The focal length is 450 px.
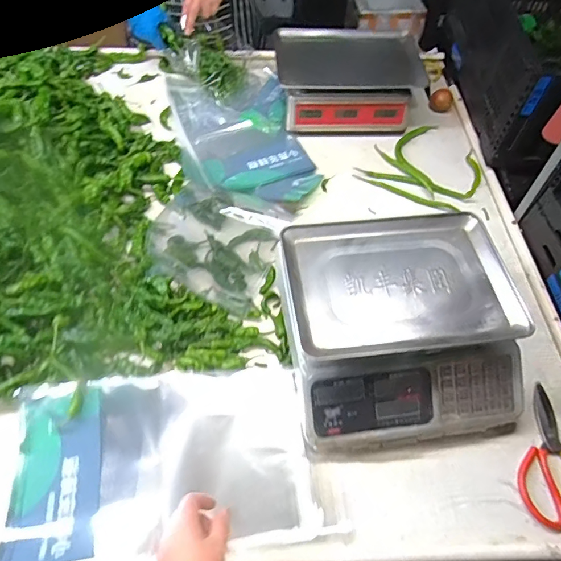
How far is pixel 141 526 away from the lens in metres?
0.592

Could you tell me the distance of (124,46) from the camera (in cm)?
128.5

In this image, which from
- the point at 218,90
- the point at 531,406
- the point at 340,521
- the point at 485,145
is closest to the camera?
the point at 340,521

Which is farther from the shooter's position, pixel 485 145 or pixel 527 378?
pixel 485 145

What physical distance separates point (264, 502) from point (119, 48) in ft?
4.063

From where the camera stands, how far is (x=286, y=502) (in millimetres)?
628

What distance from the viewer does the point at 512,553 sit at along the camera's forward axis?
1.938 feet

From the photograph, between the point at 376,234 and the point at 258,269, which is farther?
the point at 258,269

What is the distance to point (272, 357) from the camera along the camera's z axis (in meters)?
0.744

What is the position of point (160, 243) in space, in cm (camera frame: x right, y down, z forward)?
(-23.3, -7.1, 87.4)

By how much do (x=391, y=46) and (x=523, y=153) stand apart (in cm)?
39.9

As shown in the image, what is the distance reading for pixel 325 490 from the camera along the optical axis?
2.075ft

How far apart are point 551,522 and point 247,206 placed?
2.377 feet

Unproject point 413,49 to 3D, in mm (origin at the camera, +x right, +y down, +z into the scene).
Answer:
(313, -544, 1061)

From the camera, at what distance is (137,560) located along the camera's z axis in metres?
0.572

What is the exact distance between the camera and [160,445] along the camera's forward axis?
669 millimetres

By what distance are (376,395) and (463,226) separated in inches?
12.90

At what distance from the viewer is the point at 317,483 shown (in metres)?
0.638

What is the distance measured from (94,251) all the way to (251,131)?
53.5 centimetres

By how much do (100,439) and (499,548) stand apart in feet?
1.880

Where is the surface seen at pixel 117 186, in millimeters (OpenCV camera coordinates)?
(-322, -186, 889)

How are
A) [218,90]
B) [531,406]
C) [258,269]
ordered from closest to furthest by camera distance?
[531,406], [258,269], [218,90]

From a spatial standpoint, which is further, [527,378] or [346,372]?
[527,378]
